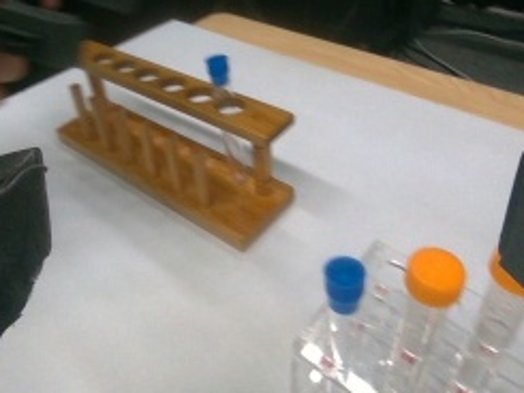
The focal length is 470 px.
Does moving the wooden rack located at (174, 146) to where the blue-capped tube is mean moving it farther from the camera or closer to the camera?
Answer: closer
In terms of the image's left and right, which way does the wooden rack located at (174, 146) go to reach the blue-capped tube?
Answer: right
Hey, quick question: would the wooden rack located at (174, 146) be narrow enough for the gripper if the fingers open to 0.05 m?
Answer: no
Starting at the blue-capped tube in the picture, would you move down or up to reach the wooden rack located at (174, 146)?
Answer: up
